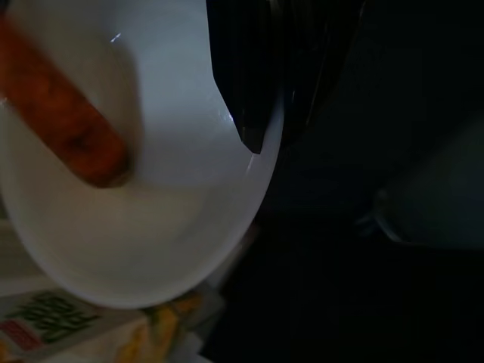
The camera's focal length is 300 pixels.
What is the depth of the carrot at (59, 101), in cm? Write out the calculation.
Actual size ≈ 3.0 cm
Endpoints: (31, 129), (75, 87)
Apparent size = √((75 − 31)² + (129 − 87)²) = 61 px
Distance from the camera = focal length × actual size / apparent size = 300 × 3.0 / 61 = 14.8 cm
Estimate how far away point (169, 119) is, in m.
0.149
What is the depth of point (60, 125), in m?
0.147
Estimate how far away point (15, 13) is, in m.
0.141
